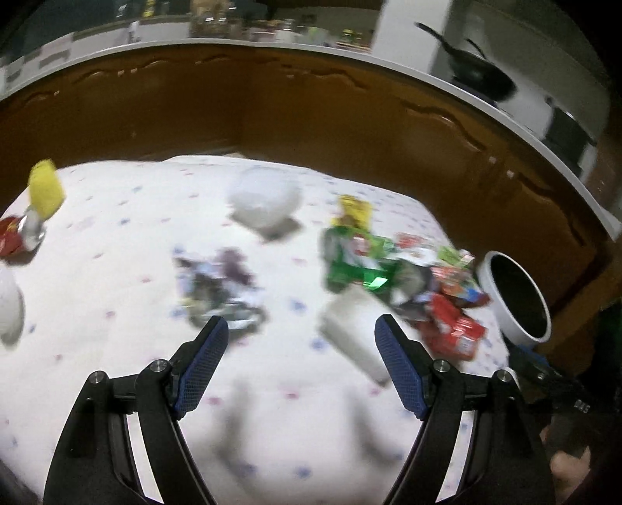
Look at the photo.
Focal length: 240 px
Making a collage where they overlap and the real depth order is kept, which of the foil ball @ <221, 288> or the white crumpled ball @ <264, 201> goes in front? -> The foil ball.
In a depth map from this camera where larger values mean farther, would the foil ball @ <221, 288> have a smaller value than the white crumpled ball @ <264, 201>? -> Yes.
Suppose a haze effect is added that grows stronger toward the top of the picture; which of the foil ball @ <221, 288> or the white crumpled ball @ <264, 201> looks hazier? -> The white crumpled ball.
